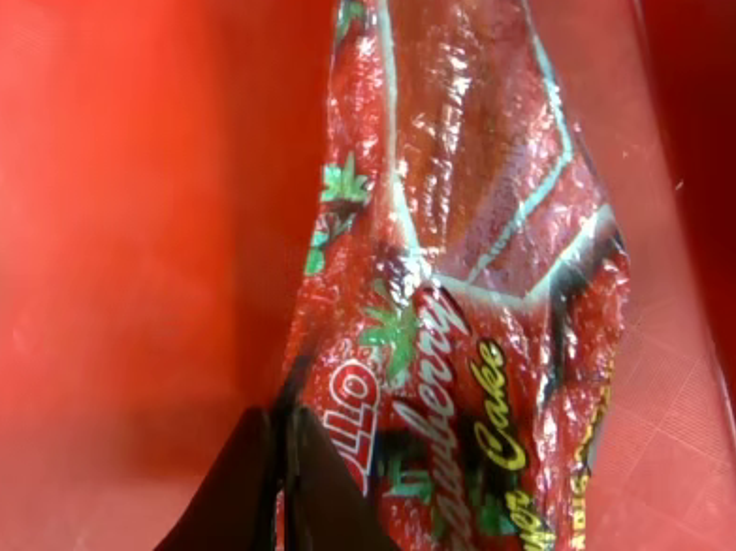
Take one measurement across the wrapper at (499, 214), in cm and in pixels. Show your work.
Real size ≈ 4.6 cm
Edges: (323, 193), (614, 228)
Apparent size = sqrt((614 - 323)^2 + (228 - 193)^2) = 293 px
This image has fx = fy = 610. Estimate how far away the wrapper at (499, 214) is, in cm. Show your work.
Depth = focal length * real size / apparent size = 610 * 4.6 / 293 = 9.6 cm
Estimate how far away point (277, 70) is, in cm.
9.5
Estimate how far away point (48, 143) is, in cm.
9.5
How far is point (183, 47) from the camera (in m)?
0.094
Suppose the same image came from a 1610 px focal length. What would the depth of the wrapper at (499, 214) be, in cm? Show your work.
Depth = focal length * real size / apparent size = 1610 * 4.6 / 293 = 25.3 cm
